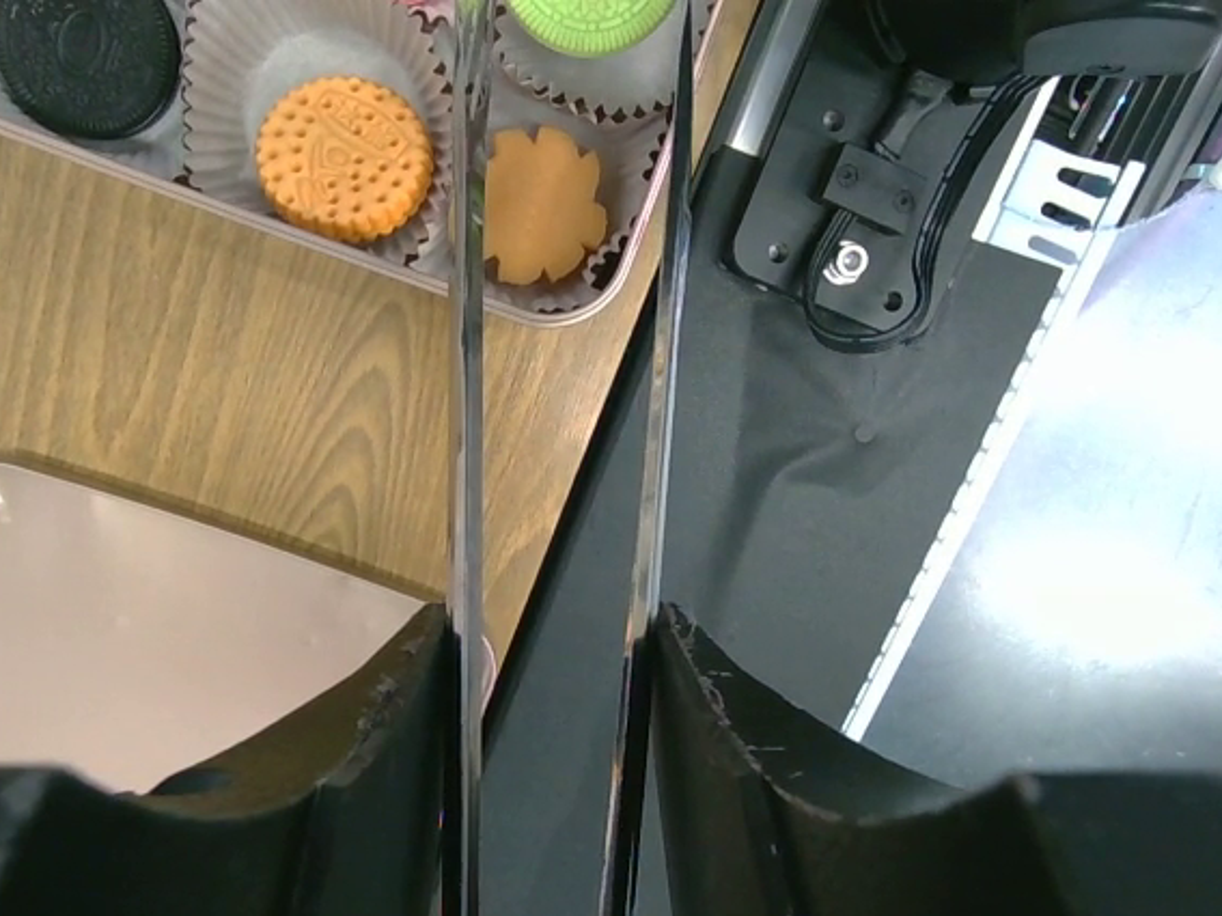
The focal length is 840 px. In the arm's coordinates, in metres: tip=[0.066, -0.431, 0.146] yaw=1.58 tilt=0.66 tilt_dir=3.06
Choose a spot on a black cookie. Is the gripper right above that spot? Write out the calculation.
Black cookie: pixel (87, 65)
Where the gripper would land: (527, 485)
Offset right in the image ≈ -0.119 m
Offset up in the image ≈ 0.123 m
Image right, in the arm's axes = (cos(yaw), sin(yaw)) = (cos(1.58), sin(1.58)) = (-0.009, 1.000)
Image up, in the arm's axes = (-sin(yaw), cos(yaw)) = (-1.000, -0.009)
Move = offset right × image right + offset up × image up = -0.119 × (-0.009, 1.000) + 0.123 × (-1.000, -0.009) = (-0.122, -0.120) m
New position = tip + move = (0.066, -0.431) + (-0.122, -0.120) = (-0.056, -0.551) m
Length of the move = √((-0.122)² + (-0.120)²) = 0.171 m
Lined up (within 0.02 m)? 0.171 ≥ 0.02, so no
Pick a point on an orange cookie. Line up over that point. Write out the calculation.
Orange cookie: pixel (345, 156)
Where the gripper would land: (527, 485)
Offset right in the image ≈ -0.049 m
Offset up in the image ≈ 0.098 m
Image right, in the arm's axes = (cos(yaw), sin(yaw)) = (cos(1.58), sin(1.58)) = (-0.009, 1.000)
Image up, in the arm's axes = (-sin(yaw), cos(yaw)) = (-1.000, -0.009)
Move = offset right × image right + offset up × image up = -0.049 × (-0.009, 1.000) + 0.098 × (-1.000, -0.009) = (-0.098, -0.050) m
New position = tip + move = (0.066, -0.431) + (-0.098, -0.050) = (-0.032, -0.481) m
Length of the move = √((-0.098)² + (-0.050)²) = 0.110 m
Lined up to begin with (within 0.02 m)? 0.110 ≥ 0.02, so no
